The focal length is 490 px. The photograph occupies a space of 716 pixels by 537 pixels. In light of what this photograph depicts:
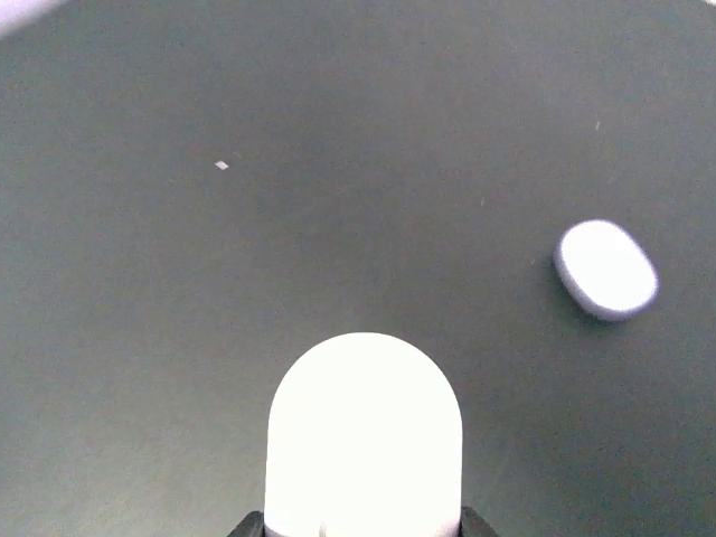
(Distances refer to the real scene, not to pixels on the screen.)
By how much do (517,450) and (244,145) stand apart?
276 millimetres

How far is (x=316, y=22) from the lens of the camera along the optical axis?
16.74 inches

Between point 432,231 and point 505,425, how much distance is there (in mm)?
129

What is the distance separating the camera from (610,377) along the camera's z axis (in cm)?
27.6

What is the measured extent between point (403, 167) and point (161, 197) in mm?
175

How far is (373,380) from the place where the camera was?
0.096 metres

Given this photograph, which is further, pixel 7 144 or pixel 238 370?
pixel 7 144

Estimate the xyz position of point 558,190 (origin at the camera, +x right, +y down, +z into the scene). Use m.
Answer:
(0.138, -0.054, 0.335)

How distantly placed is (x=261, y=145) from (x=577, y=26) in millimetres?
287

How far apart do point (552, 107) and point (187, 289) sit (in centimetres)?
29.7

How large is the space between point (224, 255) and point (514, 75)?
10.49 inches

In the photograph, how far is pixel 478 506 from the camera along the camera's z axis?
0.814 feet

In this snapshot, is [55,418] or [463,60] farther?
[463,60]

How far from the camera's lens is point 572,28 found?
409mm

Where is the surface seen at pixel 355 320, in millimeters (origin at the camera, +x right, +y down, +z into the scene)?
(-2, 32, 297)

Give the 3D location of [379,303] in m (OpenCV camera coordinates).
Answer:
(0.013, 0.022, 0.302)

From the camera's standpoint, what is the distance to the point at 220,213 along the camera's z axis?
0.337 m

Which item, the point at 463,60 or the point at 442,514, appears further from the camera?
the point at 463,60

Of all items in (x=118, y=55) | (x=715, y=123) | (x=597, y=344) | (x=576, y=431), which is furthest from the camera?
(x=118, y=55)

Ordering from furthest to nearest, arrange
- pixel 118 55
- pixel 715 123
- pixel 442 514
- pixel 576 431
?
pixel 118 55 → pixel 715 123 → pixel 576 431 → pixel 442 514

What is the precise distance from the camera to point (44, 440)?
0.270 metres

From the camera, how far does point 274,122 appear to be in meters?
0.374

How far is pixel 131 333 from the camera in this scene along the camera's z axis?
11.74 inches
